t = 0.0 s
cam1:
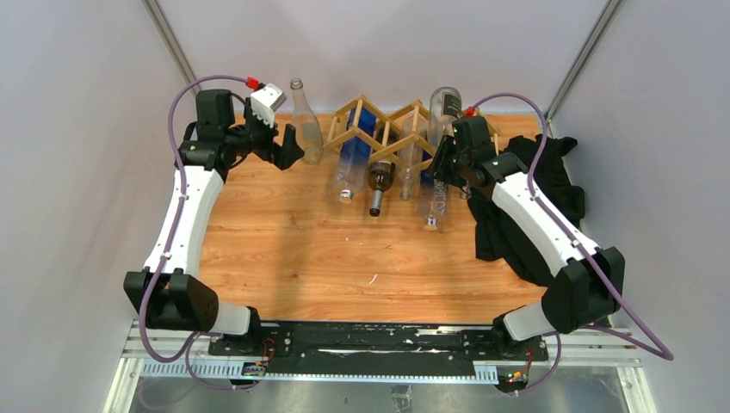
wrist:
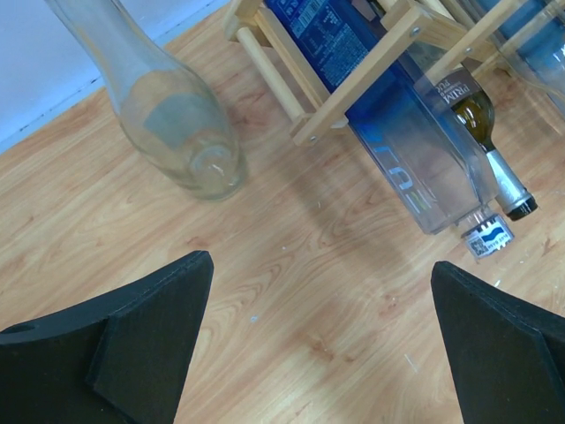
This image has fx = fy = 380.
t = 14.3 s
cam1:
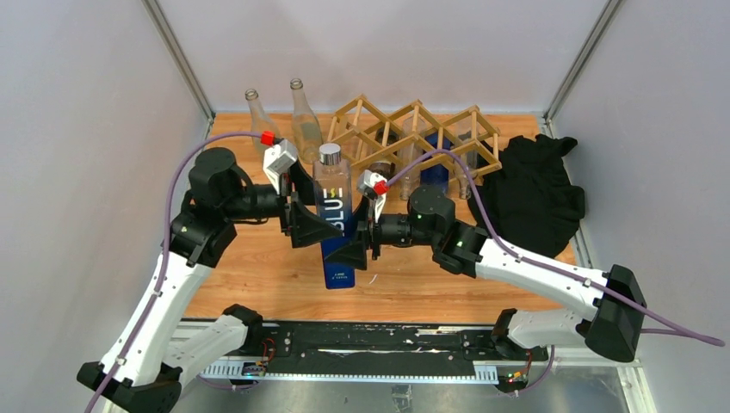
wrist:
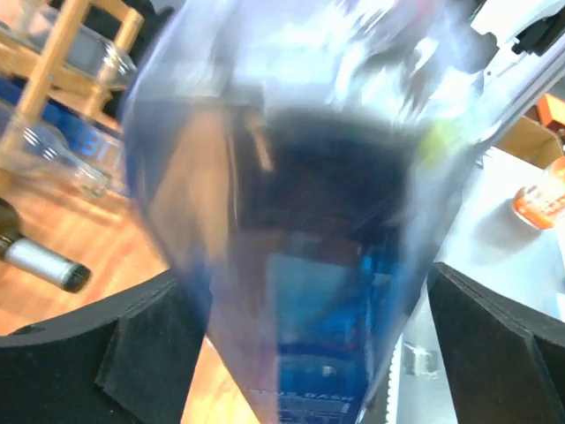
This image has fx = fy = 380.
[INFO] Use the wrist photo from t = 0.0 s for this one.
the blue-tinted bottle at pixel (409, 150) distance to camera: 27.7 centimetres
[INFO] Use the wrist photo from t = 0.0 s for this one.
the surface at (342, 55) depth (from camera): 30.0 centimetres
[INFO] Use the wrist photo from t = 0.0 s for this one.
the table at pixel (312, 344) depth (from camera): 40.8 centimetres
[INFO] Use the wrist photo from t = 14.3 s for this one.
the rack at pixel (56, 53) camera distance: 42.3 centimetres
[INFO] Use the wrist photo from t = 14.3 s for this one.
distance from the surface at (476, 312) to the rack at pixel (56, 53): 47.6 centimetres
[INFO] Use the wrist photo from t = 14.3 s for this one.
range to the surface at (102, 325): 8.0 centimetres
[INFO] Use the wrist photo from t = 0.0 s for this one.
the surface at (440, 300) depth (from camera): 12.9 centimetres
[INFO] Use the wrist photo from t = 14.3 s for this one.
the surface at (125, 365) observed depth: 8.8 centimetres
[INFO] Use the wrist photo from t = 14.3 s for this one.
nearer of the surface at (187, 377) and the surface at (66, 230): the surface at (187, 377)
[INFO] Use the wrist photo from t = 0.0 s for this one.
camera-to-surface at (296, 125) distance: 29.0 centimetres
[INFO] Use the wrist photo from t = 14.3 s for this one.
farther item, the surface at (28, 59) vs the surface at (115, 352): the surface at (28, 59)
